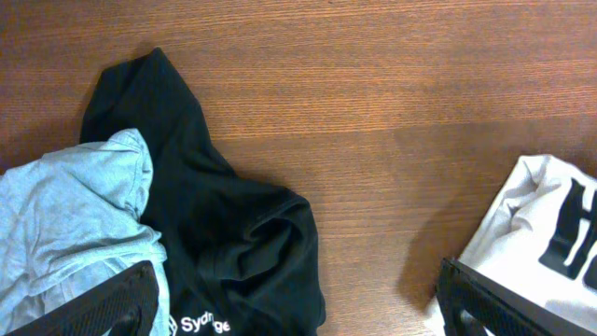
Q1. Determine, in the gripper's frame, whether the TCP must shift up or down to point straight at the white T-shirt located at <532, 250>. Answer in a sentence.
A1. Go down.

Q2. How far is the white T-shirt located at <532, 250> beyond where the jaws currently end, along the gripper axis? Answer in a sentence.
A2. That'd be 15.7 centimeters.

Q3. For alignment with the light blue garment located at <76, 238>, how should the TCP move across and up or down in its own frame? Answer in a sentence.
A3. Move 17.8 centimeters left and 8.3 centimeters down.

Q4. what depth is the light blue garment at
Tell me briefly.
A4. 23.9 centimeters from the camera.

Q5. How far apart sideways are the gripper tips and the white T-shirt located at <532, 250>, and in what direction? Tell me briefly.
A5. Something like 22.8 centimeters right.

